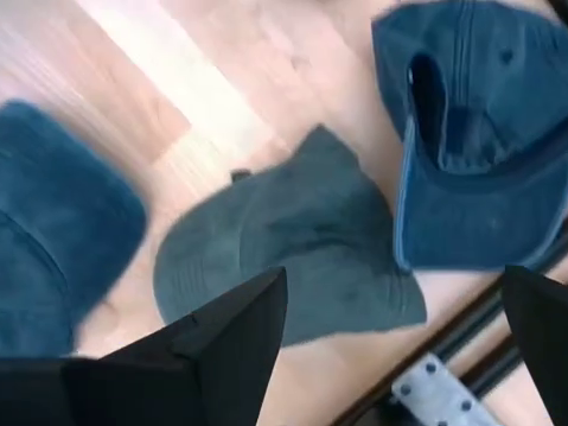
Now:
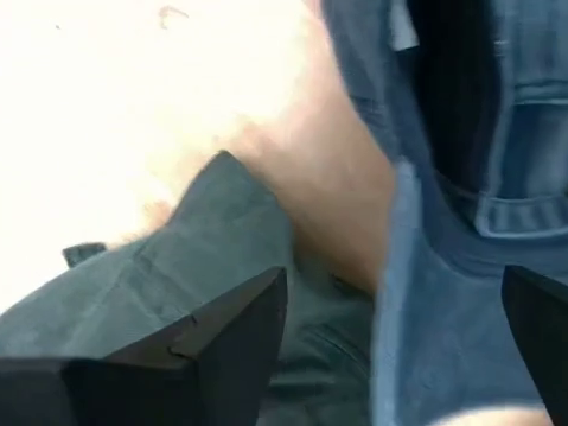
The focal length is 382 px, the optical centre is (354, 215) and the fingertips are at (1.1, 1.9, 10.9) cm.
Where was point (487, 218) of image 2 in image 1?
[443, 161]
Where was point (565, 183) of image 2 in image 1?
[480, 143]
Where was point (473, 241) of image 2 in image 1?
[437, 168]
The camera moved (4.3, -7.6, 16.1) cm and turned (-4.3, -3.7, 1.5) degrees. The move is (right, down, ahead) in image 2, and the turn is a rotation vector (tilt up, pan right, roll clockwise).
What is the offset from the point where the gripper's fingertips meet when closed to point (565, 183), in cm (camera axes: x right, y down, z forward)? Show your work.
Same point in image 1: (480, 143)
Lens distortion: small
Without the rotation = (480, 143) rotated by (4.3, 3.7, -1.5) degrees = (508, 107)
Disparity in y = 107 - 183 = -76 px
Pixels from centre = 107 - 215 = -108 px
Depth = (focal length · move down - pixels from centre · move ahead) / disparity = (382 · (-7.6) - (-108) · 16.1) / (-76) = (-2903.2 - (-1738.8)) / (-76) = -1164.4 / (-76) = 15.3 cm
Right of the camera = (x - centre x) · depth / focal length = (565 - 354) · 15.3 / 382 = 8.5 cm
Down from the camera = (y - centre y) · depth / focal length = (183 - 215) · 15.3 / 382 = -1.3 cm
From the fingertips = (right, down, depth) - fingertips = (8.5, -1.3, 15.3) - (1.1, 1.9, 10.9) = (7.4, -3.2, 4.4) cm
Would closing now pinch that exact spot? no
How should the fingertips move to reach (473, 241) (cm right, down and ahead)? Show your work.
Same point in image 1: (437, 168)
Lens distortion: small
Without the rotation = (437, 168) rotated by (4.3, 3.7, -1.5) degrees = (463, 135)
Disparity in y = 135 - 241 = -106 px
Pixels from centre = 135 - 215 = -80 px
Depth = (focal length · move down - pixels from centre · move ahead) / disparity = (382 · (-7.6) - (-80) · 16.1) / (-106) = (-2903.2 - (-1288)) / (-106) = -1615.2 / (-106) = 15.2 cm
Right of the camera = (x - centre x) · depth / focal length = (473 - 354) · 15.2 / 382 = 4.7 cm
Down from the camera = (y - centre y) · depth / focal length = (241 - 215) · 15.2 / 382 = 1.0 cm
From the fingertips = (right, down, depth) - fingertips = (4.7, 1.0, 15.2) - (1.1, 1.9, 10.9) = (3.6, -0.9, 4.3) cm
Would closing now pinch that exact spot? no
